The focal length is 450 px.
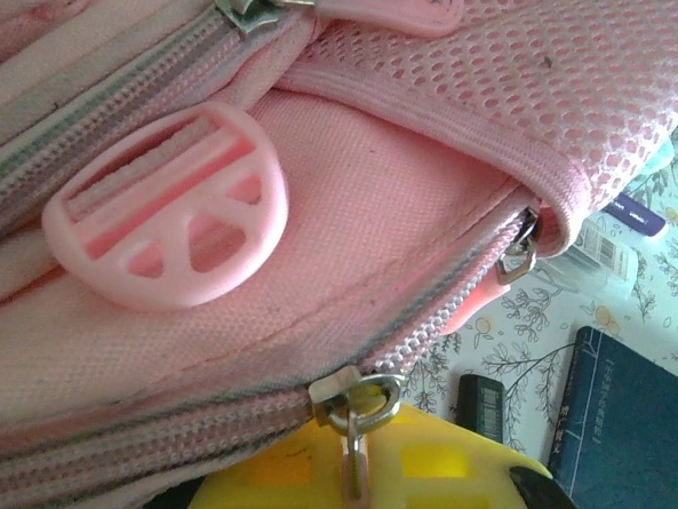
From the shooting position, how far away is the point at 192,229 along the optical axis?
0.077 metres

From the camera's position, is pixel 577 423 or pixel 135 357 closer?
pixel 135 357

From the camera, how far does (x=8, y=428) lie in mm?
68

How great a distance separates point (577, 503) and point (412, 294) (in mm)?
197

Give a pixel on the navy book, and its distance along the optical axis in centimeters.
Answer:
(641, 438), 22.9 centimeters

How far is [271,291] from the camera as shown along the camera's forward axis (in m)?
0.077

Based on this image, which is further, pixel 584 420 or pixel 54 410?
pixel 584 420

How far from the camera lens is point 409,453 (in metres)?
0.071

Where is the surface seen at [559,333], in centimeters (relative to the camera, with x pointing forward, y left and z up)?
(25.5, -12.9, -4.6)

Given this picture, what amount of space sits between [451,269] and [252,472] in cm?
4.6

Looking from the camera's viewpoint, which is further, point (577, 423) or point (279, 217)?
point (577, 423)

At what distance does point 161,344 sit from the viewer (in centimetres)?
7.3

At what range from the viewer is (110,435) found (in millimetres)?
70

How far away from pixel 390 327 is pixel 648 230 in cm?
32.0

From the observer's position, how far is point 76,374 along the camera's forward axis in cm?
7.0

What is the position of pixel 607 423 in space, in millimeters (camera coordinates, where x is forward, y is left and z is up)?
(228, -141, -89)

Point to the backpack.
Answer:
(356, 211)

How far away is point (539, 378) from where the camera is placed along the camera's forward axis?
23.8 centimetres
